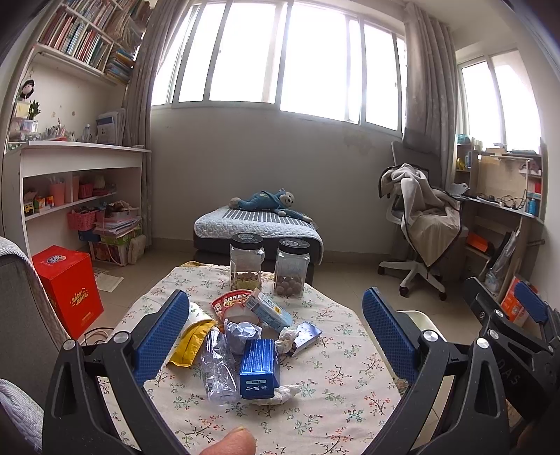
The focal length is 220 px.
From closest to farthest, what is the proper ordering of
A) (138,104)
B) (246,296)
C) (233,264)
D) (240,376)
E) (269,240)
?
(240,376), (246,296), (233,264), (269,240), (138,104)

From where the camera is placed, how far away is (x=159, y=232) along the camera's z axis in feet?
4.864

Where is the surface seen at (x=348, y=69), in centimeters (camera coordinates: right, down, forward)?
(57.3, -128.4, 128.0)

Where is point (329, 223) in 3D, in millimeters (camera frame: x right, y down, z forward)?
(394, -59, 1559)

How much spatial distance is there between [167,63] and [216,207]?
1279 mm

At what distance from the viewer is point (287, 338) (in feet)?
1.306

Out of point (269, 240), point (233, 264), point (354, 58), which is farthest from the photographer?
point (354, 58)

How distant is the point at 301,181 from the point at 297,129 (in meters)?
0.372

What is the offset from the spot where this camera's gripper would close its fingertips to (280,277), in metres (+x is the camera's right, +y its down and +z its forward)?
(0.016, 0.101, 0.508)

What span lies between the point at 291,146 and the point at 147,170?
40.73 inches

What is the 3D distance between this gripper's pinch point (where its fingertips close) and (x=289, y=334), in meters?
0.321

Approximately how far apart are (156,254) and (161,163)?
2.156 feet

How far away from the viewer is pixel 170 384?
0.280 metres

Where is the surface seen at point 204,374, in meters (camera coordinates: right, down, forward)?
(-0.119, 0.240, 0.292)

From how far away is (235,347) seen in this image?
14.34 inches

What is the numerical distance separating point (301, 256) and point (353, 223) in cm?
109.8

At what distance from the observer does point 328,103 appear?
1375 mm

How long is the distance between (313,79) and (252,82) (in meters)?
0.457

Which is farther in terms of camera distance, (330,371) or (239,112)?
(239,112)

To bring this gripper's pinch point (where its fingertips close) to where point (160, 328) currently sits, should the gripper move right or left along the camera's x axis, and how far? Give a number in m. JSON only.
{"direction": "left", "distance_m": 0.051}

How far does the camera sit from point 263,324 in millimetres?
501

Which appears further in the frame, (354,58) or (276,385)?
(354,58)

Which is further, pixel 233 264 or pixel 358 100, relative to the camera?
pixel 358 100

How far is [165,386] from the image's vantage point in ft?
0.888

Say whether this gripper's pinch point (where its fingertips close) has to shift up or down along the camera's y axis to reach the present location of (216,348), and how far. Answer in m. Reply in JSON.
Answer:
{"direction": "down", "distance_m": 0.184}

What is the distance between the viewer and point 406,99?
1.284 meters

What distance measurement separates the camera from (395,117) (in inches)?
55.10
